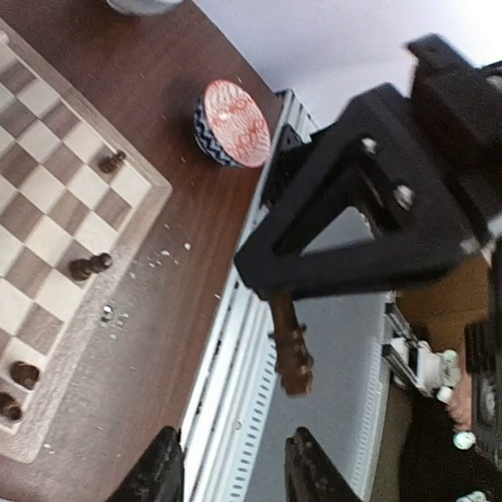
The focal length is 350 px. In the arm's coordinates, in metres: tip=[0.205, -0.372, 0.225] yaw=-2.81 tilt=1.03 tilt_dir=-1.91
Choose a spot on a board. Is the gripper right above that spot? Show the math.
Board: pixel (0, 194)
Spot straight below the gripper: (46, 390)
Offset right in the picture ≈ -0.059 m
Offset up in the picture ≈ 0.137 m
Picture right, in the arm's axes = (cos(yaw), sin(yaw)) = (cos(-2.81), sin(-2.81)) = (-0.946, -0.326)
Picture up, in the arm's axes = (-sin(yaw), cos(yaw)) = (0.326, -0.946)
Move = offset right × picture right + offset up × picture up = -0.059 × (-0.946, -0.326) + 0.137 × (0.326, -0.946) = (0.100, -0.110) m
Target = tip + move = (0.205, -0.372) + (0.100, -0.110) = (0.305, -0.482) m
Distance to move = √(0.100² + (-0.110)²) = 0.149 m
Lined up (within 0.02 m)? 0.149 ≥ 0.02, so no
